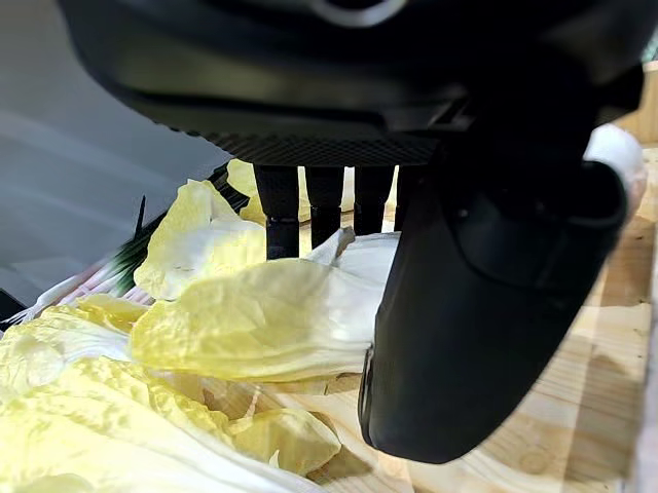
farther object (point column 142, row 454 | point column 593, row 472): point column 142, row 454
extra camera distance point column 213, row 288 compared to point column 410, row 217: 8.7 cm
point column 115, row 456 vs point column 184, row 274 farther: point column 184, row 274
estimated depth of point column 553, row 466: 11.2 cm
